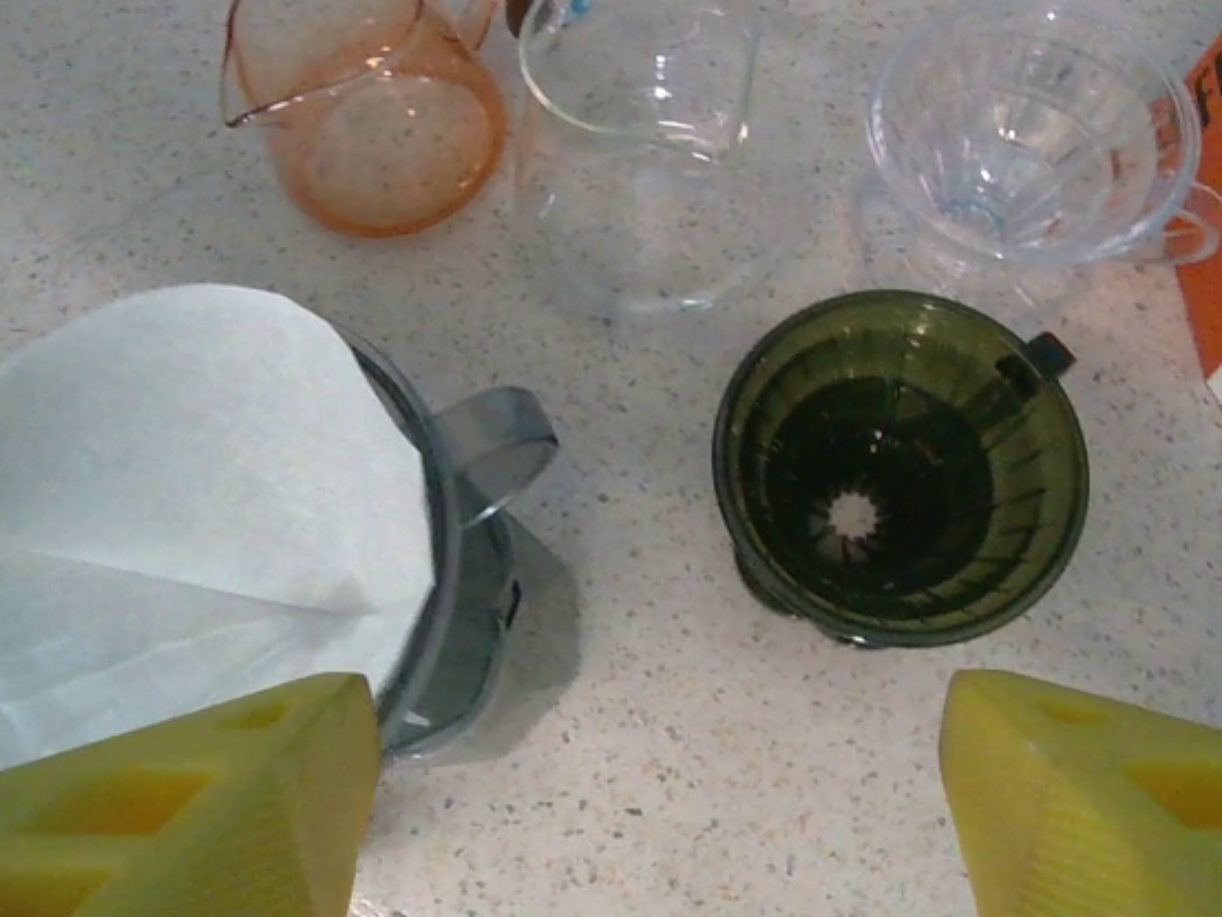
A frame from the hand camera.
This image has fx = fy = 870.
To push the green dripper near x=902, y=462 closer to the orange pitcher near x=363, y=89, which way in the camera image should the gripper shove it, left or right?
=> left
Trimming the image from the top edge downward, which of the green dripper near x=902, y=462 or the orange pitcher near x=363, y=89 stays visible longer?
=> the green dripper
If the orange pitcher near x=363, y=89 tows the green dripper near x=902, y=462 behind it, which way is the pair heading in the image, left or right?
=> left
